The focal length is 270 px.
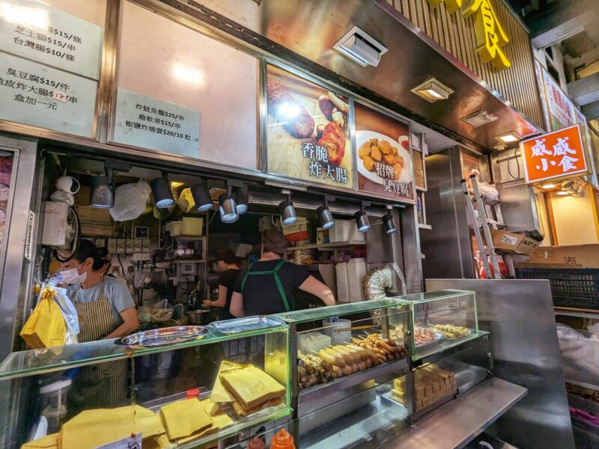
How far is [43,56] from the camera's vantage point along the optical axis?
1243 mm

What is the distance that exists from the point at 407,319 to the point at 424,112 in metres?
2.32

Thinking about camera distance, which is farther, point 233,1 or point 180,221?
point 180,221

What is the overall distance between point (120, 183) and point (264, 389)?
2868mm

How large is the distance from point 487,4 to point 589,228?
15.2 feet

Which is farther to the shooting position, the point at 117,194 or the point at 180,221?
the point at 180,221

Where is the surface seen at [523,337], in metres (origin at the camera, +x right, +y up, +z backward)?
(2.01, -1.01, -2.38)

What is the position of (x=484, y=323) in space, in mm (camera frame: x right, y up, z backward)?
(1819, -974, -2604)

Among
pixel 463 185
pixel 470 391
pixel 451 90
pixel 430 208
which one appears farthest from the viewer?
pixel 430 208

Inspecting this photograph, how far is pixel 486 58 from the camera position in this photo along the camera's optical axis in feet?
9.50

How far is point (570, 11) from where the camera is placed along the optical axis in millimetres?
3840

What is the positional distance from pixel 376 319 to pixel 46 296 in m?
1.93

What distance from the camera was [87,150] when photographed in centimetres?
136

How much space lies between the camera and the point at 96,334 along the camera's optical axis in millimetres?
2096

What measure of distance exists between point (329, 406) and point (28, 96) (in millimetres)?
2045

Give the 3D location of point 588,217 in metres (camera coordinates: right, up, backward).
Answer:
(5.45, 0.13, -5.01)

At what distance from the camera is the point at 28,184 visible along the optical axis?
3.90 feet

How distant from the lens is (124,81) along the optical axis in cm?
142

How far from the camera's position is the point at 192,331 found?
121 centimetres

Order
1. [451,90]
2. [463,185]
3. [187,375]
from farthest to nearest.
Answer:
[463,185] > [451,90] > [187,375]

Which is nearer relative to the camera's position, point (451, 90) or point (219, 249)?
point (451, 90)

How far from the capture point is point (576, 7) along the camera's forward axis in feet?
12.4

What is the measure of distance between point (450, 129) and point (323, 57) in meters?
2.18
